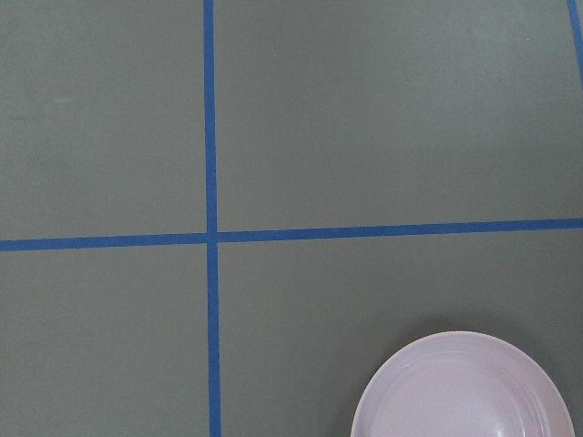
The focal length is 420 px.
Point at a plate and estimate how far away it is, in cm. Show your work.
Pixel: (460, 382)
Opposite edges: (369, 384), (553, 384)
Size in pixels = 553 − 369 = 184 px
Actual size ≈ 16.6 cm
Distance from the camera = focal length × actual size / size in pixels = 420 × 16.6 / 184 = 37.9 cm
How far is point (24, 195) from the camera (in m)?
0.403
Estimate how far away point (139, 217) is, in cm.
40.6
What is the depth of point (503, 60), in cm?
45.4
